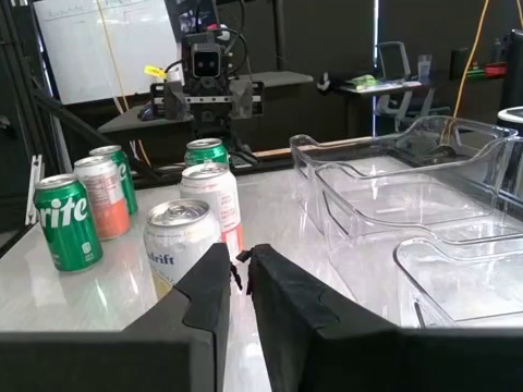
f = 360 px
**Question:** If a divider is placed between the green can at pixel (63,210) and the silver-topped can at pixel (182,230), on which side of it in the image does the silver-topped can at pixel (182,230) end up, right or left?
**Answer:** right

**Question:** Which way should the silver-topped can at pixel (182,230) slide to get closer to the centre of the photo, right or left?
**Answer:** right

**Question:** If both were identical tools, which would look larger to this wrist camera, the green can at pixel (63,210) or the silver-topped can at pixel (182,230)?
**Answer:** the silver-topped can

